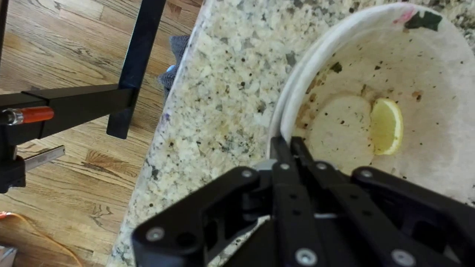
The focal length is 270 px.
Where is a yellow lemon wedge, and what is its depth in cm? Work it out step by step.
Pixel: (387, 126)
Opposite edges: (386, 98), (386, 154)
Apparent span = 154 - 98 = 56 px
Actual span ≈ 4.8 cm
Distance = focal length · actual span / apparent span = 270 · 4.8 / 56 = 23.1 cm
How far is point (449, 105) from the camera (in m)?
0.207
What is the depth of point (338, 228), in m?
0.091
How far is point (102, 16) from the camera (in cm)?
109.8
